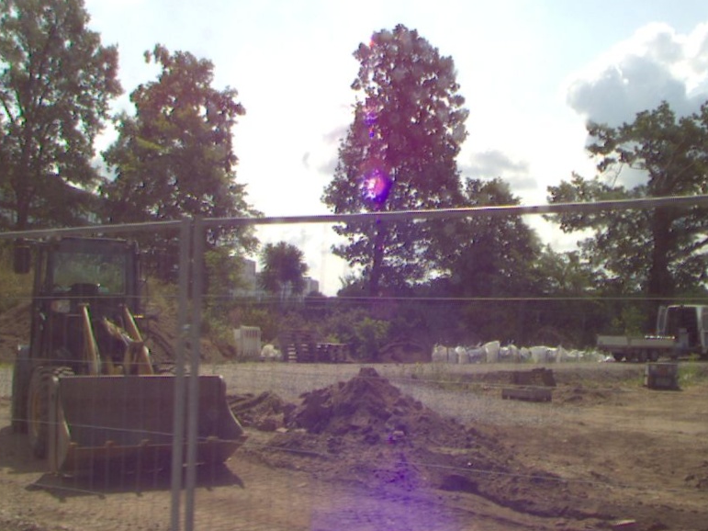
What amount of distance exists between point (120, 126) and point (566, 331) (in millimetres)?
42929

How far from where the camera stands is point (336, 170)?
66.2 m

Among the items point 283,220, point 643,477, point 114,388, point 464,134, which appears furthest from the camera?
point 464,134

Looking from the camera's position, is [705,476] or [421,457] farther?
[705,476]

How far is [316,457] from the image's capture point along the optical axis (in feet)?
33.7

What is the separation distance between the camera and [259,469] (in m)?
9.58

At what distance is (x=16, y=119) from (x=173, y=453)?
65068 mm

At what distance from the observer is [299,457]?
10337 mm

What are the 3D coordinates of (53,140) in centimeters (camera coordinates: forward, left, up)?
(7335, 2401, 956)

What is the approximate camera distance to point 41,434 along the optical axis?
977 cm

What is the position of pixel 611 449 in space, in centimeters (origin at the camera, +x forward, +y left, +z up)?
(1571, -455, -314)

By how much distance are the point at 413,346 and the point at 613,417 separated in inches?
994

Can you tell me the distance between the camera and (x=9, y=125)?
228 feet

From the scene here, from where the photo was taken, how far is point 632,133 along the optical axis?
70.8m

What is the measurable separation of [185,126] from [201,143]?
24.6 feet

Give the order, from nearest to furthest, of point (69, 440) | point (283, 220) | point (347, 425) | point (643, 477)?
point (283, 220) < point (69, 440) < point (643, 477) < point (347, 425)

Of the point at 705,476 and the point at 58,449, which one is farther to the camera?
the point at 705,476

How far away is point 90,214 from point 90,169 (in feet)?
15.8

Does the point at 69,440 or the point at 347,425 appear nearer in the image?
the point at 69,440

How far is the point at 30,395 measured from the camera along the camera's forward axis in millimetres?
10335

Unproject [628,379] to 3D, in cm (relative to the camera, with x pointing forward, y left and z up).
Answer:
(3303, -1021, -408)

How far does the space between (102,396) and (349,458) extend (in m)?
2.86

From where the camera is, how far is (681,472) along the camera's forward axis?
12.9 meters
